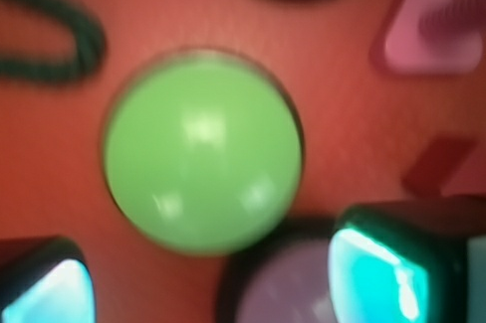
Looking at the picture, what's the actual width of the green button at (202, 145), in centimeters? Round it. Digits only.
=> 7
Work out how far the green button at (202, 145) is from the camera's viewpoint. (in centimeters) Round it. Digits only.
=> 12
